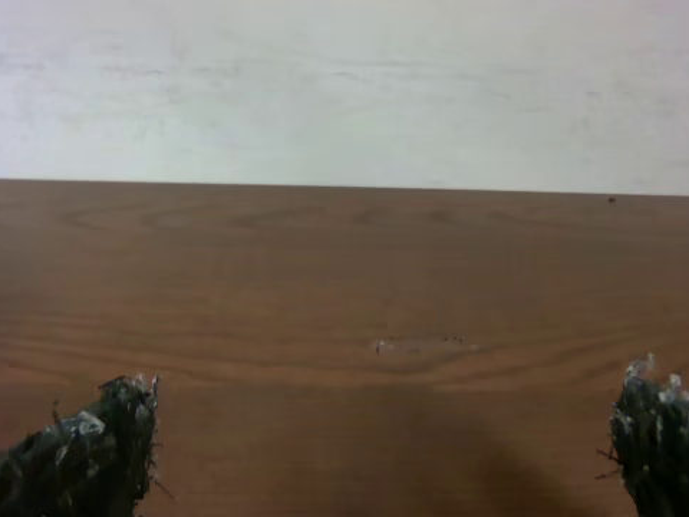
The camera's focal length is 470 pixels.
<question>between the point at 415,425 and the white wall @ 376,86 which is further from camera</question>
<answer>The white wall @ 376,86</answer>
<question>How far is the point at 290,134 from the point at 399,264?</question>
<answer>~24.0 cm</answer>
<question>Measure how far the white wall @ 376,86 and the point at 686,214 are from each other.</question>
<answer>~42.2 cm</answer>
